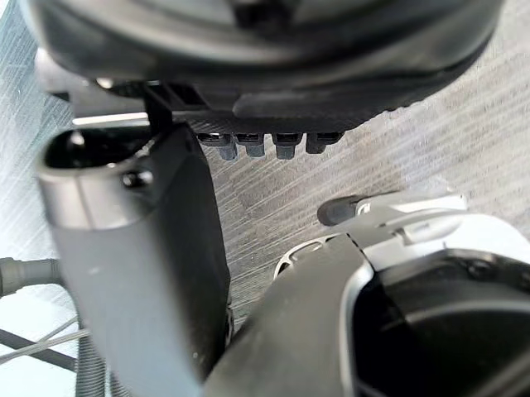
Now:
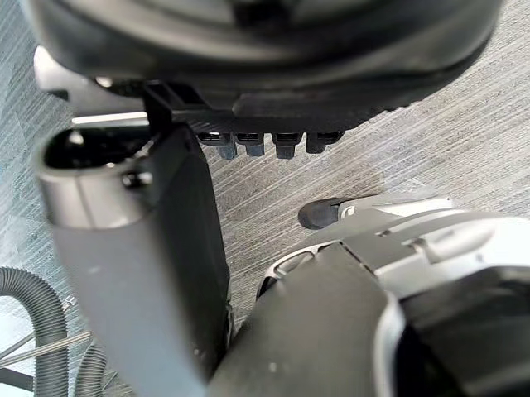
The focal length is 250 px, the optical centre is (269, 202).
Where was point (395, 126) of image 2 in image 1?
[417, 122]
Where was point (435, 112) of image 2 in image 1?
[458, 106]
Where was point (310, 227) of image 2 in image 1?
[329, 223]
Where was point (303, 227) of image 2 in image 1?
[322, 224]
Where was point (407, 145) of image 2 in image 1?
[430, 142]
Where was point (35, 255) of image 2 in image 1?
hidden
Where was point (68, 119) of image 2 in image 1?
hidden
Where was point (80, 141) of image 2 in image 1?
on the gripper
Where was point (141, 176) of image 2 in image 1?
on the gripper
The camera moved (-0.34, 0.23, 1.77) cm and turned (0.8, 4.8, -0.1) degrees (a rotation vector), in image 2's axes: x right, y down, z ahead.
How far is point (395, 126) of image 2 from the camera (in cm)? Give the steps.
In image 1: (417, 122)
Lens distortion: small
Corrected for the turn = (417, 122) rotated by (-0.8, -4.8, 0.1) degrees = (390, 129)
Shift in x = 390 - 395 = -5 px, too small to triangulate
Estimated depth ≈ 53.3 cm
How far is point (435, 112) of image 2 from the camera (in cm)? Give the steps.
In image 1: (458, 106)
Lens distortion: small
Corrected for the turn = (458, 106) rotated by (-0.8, -4.8, 0.1) degrees = (426, 116)
Shift in x = 426 - 435 = -9 px, too small to triangulate
Estimated depth ≈ 50.9 cm
